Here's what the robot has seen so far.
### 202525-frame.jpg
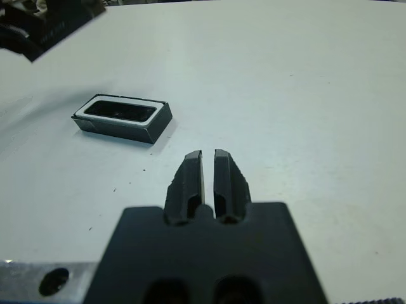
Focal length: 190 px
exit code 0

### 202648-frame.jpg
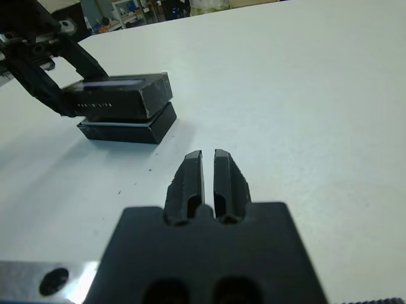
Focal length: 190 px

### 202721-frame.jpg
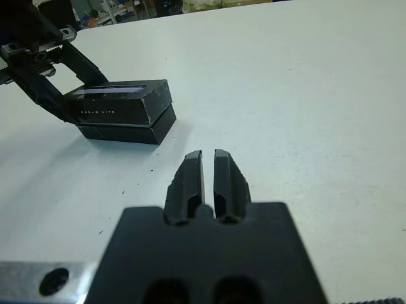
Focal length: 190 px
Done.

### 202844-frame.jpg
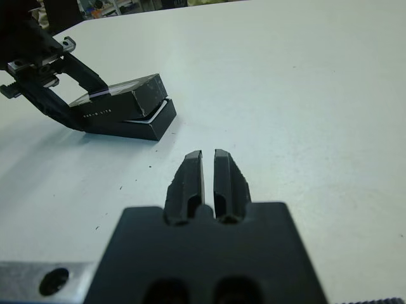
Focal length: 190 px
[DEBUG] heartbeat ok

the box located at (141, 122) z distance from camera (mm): 191
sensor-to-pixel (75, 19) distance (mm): 1676
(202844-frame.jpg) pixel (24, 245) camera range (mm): 146
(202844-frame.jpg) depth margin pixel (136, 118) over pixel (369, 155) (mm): 42
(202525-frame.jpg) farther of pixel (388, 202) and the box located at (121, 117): box located at (121, 117)
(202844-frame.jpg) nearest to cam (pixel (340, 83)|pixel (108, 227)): pixel (108, 227)
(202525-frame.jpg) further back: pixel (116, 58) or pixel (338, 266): pixel (116, 58)
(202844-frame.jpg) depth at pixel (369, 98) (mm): 196
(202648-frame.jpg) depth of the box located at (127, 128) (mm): 196
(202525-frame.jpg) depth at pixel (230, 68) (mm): 295
